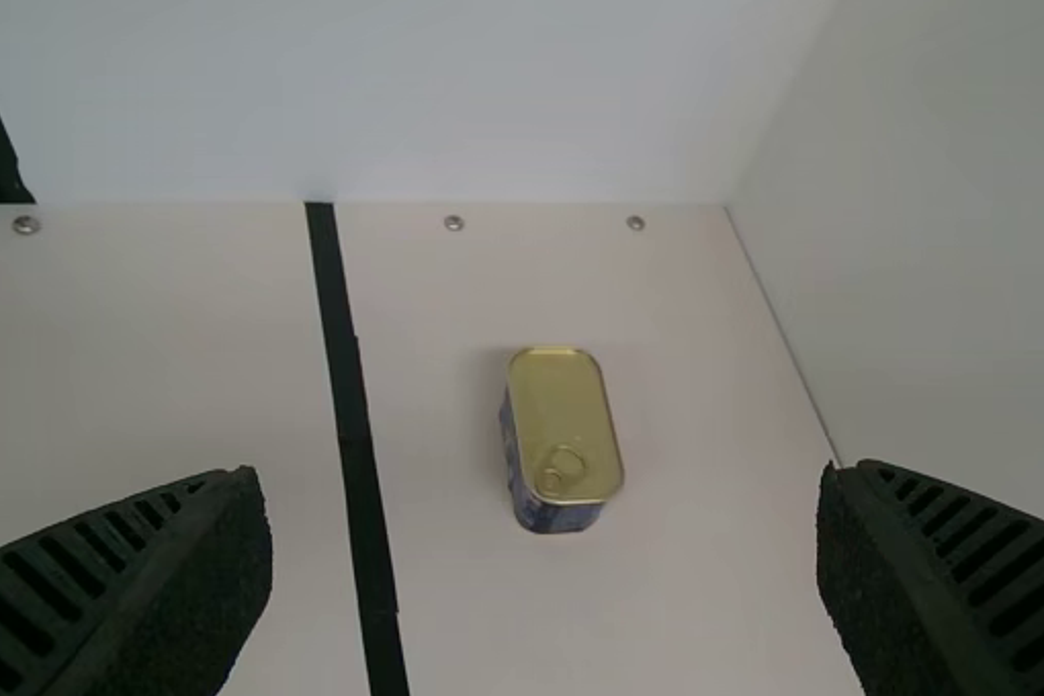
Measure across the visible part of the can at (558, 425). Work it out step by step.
Real size ~ 10.7 cm
Edges: (547, 347), (573, 531)
Apparent size = sqrt((573 - 547)**2 + (531 - 347)**2) = 186 px
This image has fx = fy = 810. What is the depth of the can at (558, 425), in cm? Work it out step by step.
Distance from the camera = focal length * real size / apparent size = 810 * 10.7 / 186 = 46.6 cm
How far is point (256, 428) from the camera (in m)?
0.45
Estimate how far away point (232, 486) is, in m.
0.11
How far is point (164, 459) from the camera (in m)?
0.42
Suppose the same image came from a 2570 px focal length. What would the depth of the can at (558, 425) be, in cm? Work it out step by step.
Distance from the camera = focal length * real size / apparent size = 2570 * 10.7 / 186 = 147.8 cm
